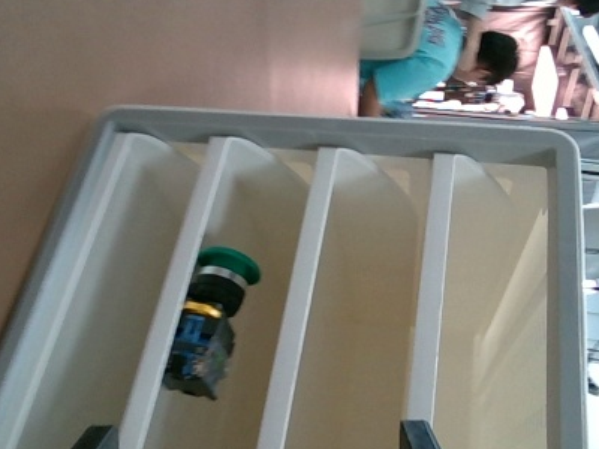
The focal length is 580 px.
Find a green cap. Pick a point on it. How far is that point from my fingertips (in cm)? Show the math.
Where the fingertips would meet: pixel (261, 444), depth ≈ 16.4 cm
Green cap: pixel (222, 256), depth ≈ 32.8 cm
Ahead = object depth - fingertip depth = 32.8 - 16.4 = 16.4 cm
Right of the fingertips ≈ -3.2 cm
Down from the fingertips ≈ -4.4 cm
Distance = √(ahead² + right² + down²) = √(16.4² + (-3.2)² + (-4.4)²) = 17.3 cm
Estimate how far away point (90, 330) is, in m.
0.323
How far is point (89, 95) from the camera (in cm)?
35.9
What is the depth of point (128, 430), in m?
0.277
